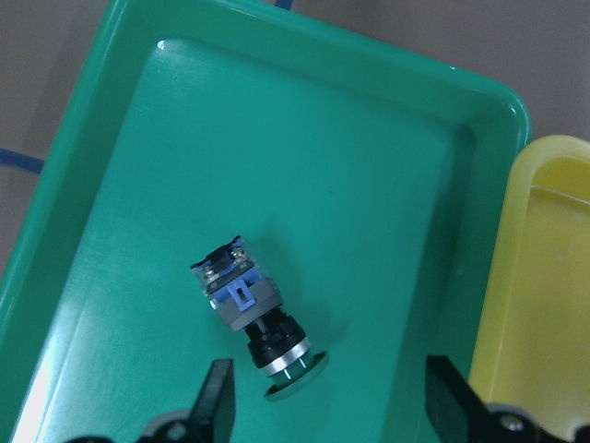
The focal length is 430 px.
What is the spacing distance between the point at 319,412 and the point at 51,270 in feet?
0.531

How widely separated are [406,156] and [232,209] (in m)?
0.112

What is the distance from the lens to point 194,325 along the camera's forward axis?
237 mm

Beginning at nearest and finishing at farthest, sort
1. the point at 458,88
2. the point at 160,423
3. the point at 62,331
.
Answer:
1. the point at 160,423
2. the point at 62,331
3. the point at 458,88

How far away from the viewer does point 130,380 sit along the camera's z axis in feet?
0.748

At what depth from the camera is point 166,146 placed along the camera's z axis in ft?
0.815

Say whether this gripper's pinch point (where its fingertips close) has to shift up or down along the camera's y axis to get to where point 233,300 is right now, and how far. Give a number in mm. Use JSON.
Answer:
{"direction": "up", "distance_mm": 20}

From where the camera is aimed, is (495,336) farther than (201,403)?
Yes

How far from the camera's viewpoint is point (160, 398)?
22.9 cm

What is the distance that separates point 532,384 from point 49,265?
11.02 inches

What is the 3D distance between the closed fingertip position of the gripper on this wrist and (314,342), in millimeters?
84

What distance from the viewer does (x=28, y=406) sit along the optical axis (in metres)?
0.219

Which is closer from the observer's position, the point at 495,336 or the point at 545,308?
the point at 495,336

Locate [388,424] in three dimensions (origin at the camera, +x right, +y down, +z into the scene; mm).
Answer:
(52, 114, 242)

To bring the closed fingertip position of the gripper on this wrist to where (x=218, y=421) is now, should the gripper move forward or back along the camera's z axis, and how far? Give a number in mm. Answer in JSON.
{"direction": "back", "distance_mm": 37}

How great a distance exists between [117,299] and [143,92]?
0.119m

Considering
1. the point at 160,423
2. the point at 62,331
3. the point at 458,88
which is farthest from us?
the point at 458,88

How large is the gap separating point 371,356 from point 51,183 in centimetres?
19.6

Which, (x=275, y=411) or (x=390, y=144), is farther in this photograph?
(x=390, y=144)

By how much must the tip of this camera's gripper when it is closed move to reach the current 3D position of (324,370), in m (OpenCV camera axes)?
(0.004, 0.026, 0.082)

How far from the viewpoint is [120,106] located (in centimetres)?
24.3

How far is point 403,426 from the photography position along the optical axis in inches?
9.54

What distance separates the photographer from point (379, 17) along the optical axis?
0.280 meters

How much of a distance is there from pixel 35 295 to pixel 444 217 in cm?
23.1

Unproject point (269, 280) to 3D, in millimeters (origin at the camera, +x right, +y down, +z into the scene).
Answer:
(-13, 29, 211)

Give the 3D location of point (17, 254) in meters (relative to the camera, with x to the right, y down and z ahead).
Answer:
(-0.138, 0.016, 0.210)

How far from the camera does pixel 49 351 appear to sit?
225mm
